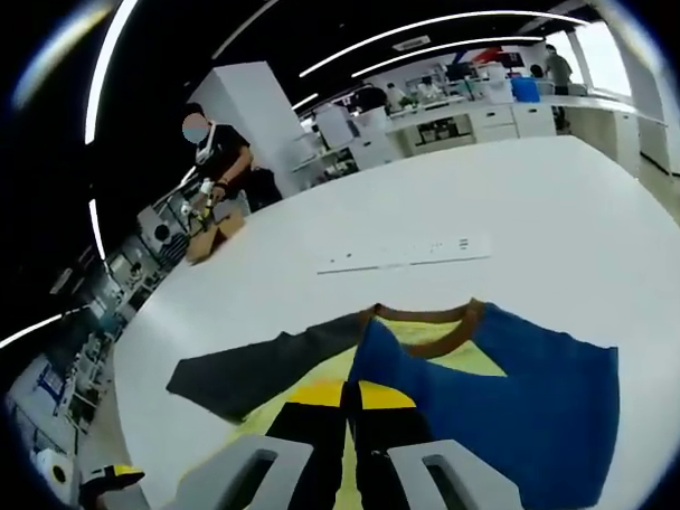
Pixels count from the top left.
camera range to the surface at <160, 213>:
472 cm
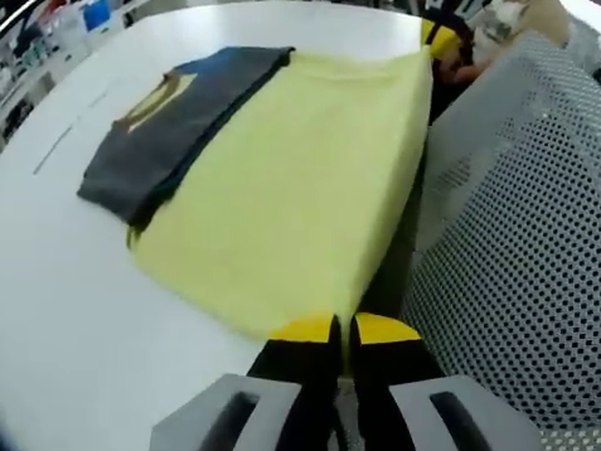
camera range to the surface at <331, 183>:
19 cm
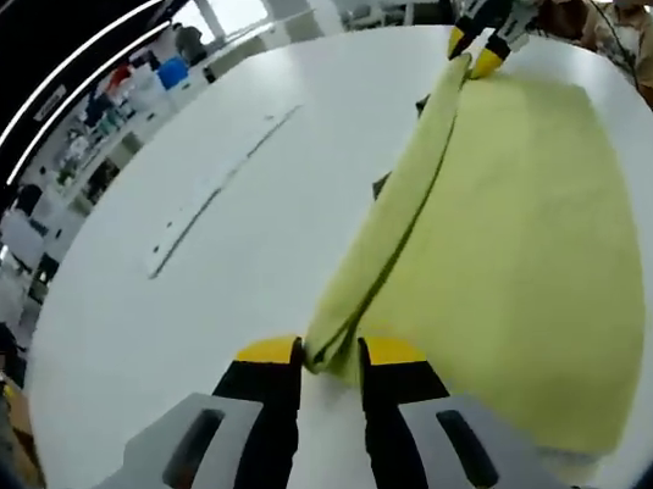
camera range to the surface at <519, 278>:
11 cm
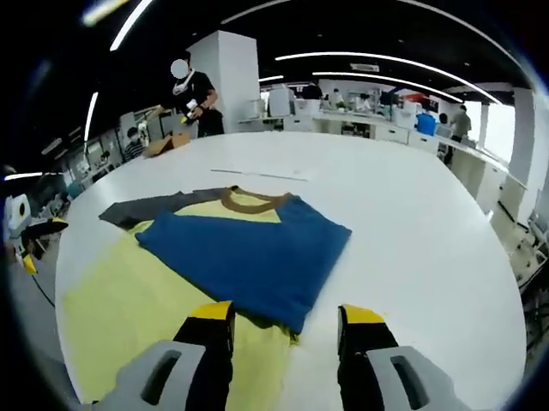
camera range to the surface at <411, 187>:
34 cm
